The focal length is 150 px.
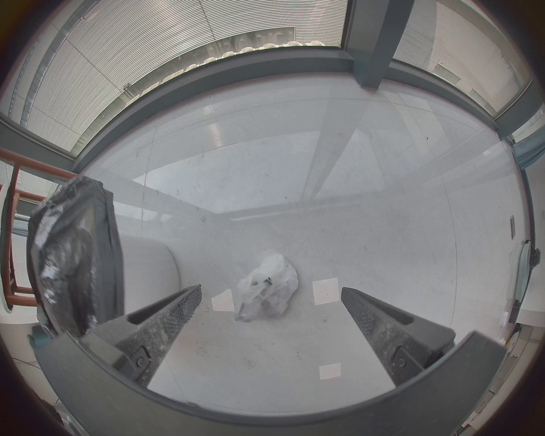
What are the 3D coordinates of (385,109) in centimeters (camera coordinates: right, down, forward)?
(30.7, -29.5, 27.8)

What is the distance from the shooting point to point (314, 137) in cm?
28.4

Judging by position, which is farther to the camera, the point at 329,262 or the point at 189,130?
the point at 189,130

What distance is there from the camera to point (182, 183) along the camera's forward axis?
303mm

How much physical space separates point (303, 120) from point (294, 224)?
0.238m

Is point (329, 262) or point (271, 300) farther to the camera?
point (329, 262)

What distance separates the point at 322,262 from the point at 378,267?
112mm

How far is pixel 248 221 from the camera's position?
27.3 cm

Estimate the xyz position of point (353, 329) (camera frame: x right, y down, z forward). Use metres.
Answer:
(0.156, 0.214, 0.219)

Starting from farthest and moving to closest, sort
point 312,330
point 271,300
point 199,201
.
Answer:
point 199,201 → point 312,330 → point 271,300

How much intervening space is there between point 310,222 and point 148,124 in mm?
607

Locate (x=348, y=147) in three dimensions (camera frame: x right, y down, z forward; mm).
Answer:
(160, -150, 273)

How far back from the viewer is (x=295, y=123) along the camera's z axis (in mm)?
294

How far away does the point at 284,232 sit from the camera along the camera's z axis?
0.263 metres

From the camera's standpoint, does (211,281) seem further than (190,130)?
No

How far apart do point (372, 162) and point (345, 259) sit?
209 mm

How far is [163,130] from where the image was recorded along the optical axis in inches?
13.56

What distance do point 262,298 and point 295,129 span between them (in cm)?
32.7

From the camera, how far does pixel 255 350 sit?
0.231m

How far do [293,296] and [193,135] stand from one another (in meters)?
0.436

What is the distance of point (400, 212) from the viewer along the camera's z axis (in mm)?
241

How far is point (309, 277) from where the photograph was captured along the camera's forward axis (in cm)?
24.5

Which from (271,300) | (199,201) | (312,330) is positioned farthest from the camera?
(199,201)
